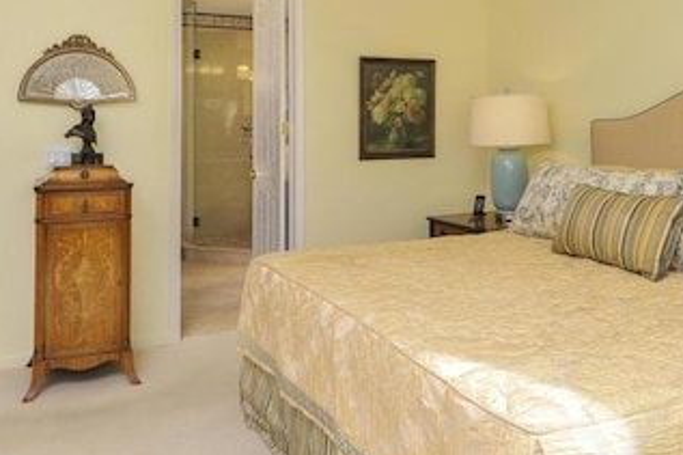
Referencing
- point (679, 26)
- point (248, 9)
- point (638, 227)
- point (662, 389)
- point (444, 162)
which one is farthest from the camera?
point (248, 9)

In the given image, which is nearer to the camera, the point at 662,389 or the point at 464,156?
the point at 662,389

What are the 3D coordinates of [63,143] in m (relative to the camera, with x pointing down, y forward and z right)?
(-0.45, 3.97, -1.44)

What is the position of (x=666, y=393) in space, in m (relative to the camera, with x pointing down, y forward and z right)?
(0.33, 1.47, 0.65)

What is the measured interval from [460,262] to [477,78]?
93.4 inches

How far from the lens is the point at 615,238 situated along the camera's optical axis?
2.62m

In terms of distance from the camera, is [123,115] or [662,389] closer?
[662,389]

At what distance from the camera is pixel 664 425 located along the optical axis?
141 centimetres

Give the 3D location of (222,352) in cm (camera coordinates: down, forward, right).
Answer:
(66, 416, -62)

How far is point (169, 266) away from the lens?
4.26 m

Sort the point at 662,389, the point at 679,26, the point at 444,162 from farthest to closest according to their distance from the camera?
the point at 444,162 → the point at 679,26 → the point at 662,389

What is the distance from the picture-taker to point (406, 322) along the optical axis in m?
2.02

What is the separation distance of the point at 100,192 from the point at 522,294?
213 centimetres

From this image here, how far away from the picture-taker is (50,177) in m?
3.57

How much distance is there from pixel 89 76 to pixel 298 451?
235 cm

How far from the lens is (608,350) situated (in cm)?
172

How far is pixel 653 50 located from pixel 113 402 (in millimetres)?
3020

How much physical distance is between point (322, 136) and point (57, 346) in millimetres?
1848

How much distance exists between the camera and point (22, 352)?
404 centimetres

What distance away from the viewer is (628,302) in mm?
2176

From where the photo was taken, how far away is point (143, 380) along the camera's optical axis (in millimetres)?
3732

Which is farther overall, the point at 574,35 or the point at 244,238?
the point at 244,238

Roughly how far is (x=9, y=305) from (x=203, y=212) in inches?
138
